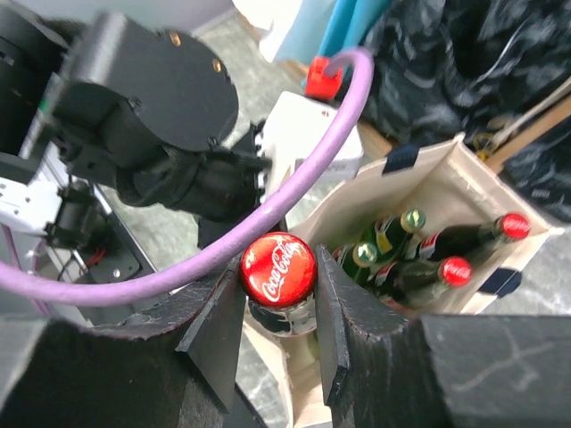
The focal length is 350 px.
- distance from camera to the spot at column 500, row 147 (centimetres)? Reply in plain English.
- The spot at column 500, row 147 is at a depth of 53.6 centimetres.
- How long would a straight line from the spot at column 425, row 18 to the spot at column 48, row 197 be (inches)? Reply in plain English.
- The vector from the spot at column 425, row 18 to the spot at column 48, row 197 has a length of 18.7 inches.
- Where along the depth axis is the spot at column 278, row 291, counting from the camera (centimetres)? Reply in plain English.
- The spot at column 278, row 291 has a depth from the camera of 11.9 centimetres.
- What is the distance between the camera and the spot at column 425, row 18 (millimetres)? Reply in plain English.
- Relative to the camera, the spot at column 425, row 18 sits at a depth of 331 millimetres.
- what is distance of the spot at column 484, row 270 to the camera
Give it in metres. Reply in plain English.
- The spot at column 484, row 270 lies at roughly 0.396 metres from the camera.
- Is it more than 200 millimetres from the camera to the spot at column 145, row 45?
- No
